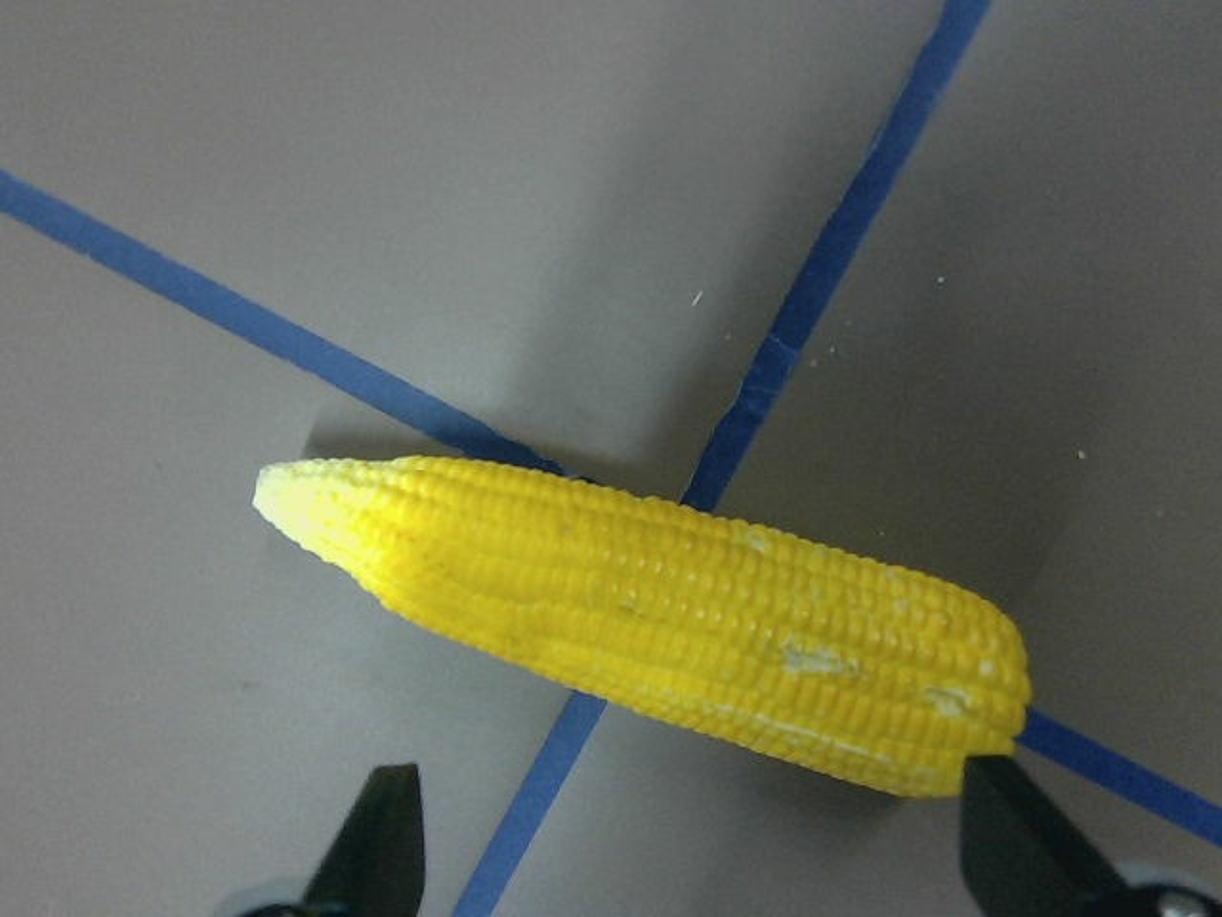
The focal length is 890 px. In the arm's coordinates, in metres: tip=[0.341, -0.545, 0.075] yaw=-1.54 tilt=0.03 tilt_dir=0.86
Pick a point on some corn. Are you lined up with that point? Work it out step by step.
Corn: at (650, 610)
Going straight down, the gripper lands at: (677, 709)
Error right in the picture: about -0.005 m
Error up in the picture: about 0.022 m
Picture right, in the arm's axes = (cos(yaw), sin(yaw)) = (cos(-1.54), sin(-1.54)) = (0.031, -1.000)
Picture up, in the arm's axes = (-sin(yaw), cos(yaw)) = (1.000, 0.031)
Move = error right * picture right + error up * picture up = -0.005 * (0.031, -1.000) + 0.022 * (1.000, 0.031) = (0.022, 0.006) m
Target = tip + move = (0.341, -0.545) + (0.022, 0.006) = (0.363, -0.539) m
Distance to move = sqrt(0.022^2 + 0.006^2) = 0.023 m
Lined up (within 0.02 m)? 0.023 >= 0.02, so no
